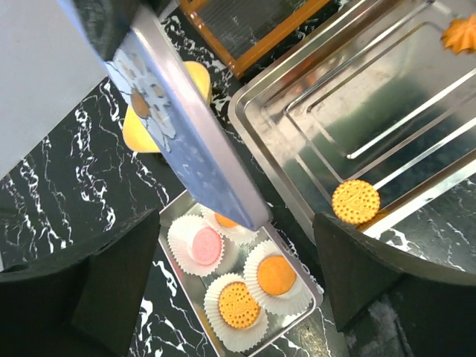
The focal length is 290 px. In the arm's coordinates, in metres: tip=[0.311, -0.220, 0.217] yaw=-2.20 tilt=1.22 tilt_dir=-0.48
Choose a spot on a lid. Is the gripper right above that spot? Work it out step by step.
Lid: pixel (146, 70)
Where the gripper would land: (247, 225)
Offset right in the image: about -0.029 m
Offset up in the image: about 0.065 m
Image right, in the arm's axes = (cos(yaw), sin(yaw)) = (cos(-2.20), sin(-2.20)) = (-0.589, -0.808)
Image up, in the arm's axes = (-sin(yaw), cos(yaw)) = (0.808, -0.589)
Move = offset right * image right + offset up * image up = -0.029 * (-0.589, -0.808) + 0.065 * (0.808, -0.589) = (0.070, -0.015) m
New position = tip + move = (0.311, -0.220) + (0.070, -0.015) = (0.381, -0.235) m
Distance to move = sqrt(0.070^2 + (-0.015)^2) = 0.072 m
Lined up (within 0.02 m)? 0.072 >= 0.02, so no
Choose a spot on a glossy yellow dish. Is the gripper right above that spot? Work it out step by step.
Glossy yellow dish: pixel (137, 139)
Where the gripper would land: (247, 225)
Offset right in the image: about -0.240 m
Offset up in the image: about 0.173 m
Image right, in the arm's axes = (cos(yaw), sin(yaw)) = (cos(-2.20), sin(-2.20)) = (-0.589, -0.808)
Image up, in the arm's axes = (-sin(yaw), cos(yaw)) = (0.808, -0.589)
Move = offset right * image right + offset up * image up = -0.240 * (-0.589, -0.808) + 0.173 * (0.808, -0.589) = (0.281, 0.092) m
New position = tip + move = (0.311, -0.220) + (0.281, 0.092) = (0.592, -0.128) m
Distance to move = sqrt(0.281^2 + 0.092^2) = 0.296 m
Lined up (within 0.02 m)? 0.296 >= 0.02, so no
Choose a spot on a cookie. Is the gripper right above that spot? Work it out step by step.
Cookie: pixel (355, 200)
Where the gripper would land: (247, 225)
Offset right in the image: about 0.061 m
Offset up in the image: about 0.053 m
Image right, in the arm's axes = (cos(yaw), sin(yaw)) = (cos(-2.20), sin(-2.20)) = (-0.589, -0.808)
Image up, in the arm's axes = (-sin(yaw), cos(yaw)) = (0.808, -0.589)
Move = offset right * image right + offset up * image up = 0.061 * (-0.589, -0.808) + 0.053 * (0.808, -0.589) = (0.007, -0.081) m
New position = tip + move = (0.311, -0.220) + (0.007, -0.081) = (0.318, -0.301) m
Distance to move = sqrt(0.007^2 + (-0.081)^2) = 0.081 m
Lined up (within 0.02 m)? 0.081 >= 0.02, so no
